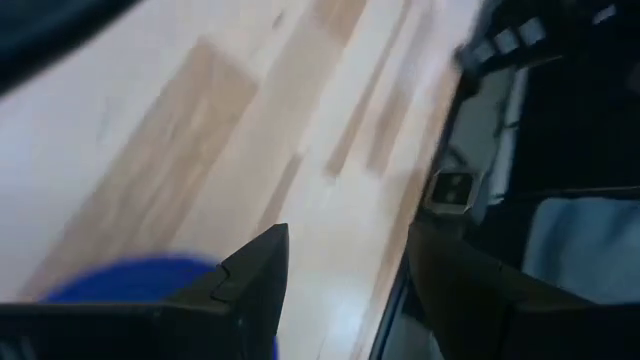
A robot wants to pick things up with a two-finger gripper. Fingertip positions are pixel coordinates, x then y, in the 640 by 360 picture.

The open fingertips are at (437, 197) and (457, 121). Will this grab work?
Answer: No

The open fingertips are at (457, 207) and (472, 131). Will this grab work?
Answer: No

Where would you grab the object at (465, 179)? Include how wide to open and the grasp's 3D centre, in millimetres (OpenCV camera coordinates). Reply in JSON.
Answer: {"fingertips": [[437, 240], [458, 159]], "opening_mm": 88, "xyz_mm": [123, 14, 315]}

